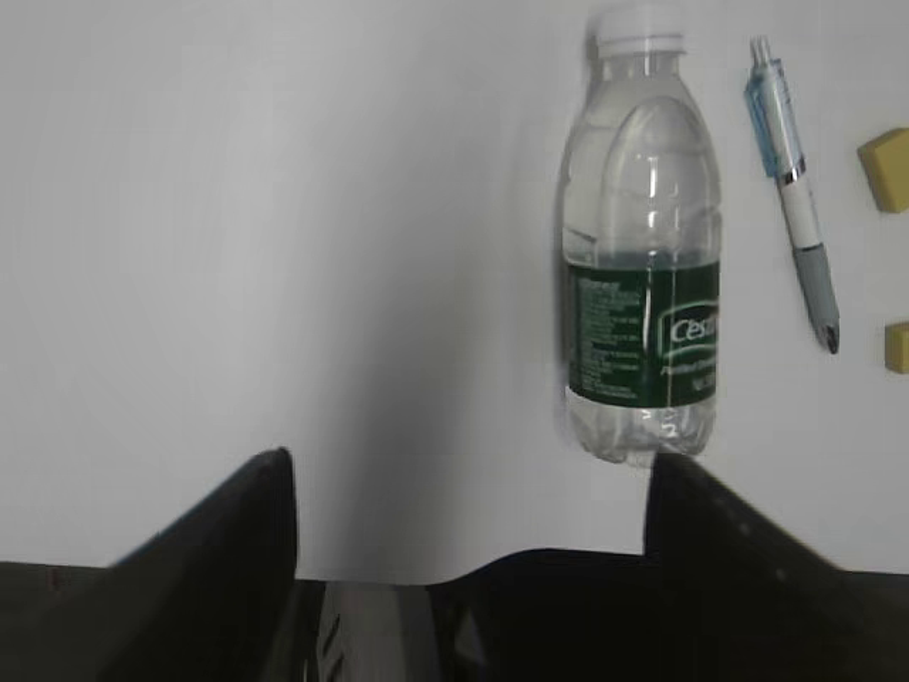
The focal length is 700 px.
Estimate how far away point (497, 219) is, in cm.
29.7
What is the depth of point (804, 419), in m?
0.337
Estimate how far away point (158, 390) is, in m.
0.294
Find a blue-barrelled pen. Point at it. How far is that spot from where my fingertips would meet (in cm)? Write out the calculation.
Where the fingertips would meet: pixel (467, 500), depth: about 12.0 cm
Blue-barrelled pen: pixel (793, 193), depth: about 30.4 cm
Forward = object depth - fingertip depth = 30.4 - 12.0 = 18.4 cm
Right of the fingertips: about 14.4 cm
Down from the fingertips: about -8.5 cm
Distance = sqrt(forward^2 + right^2 + down^2) = sqrt(18.4^2 + 14.4^2 + (-8.5)^2) = 24.9 cm
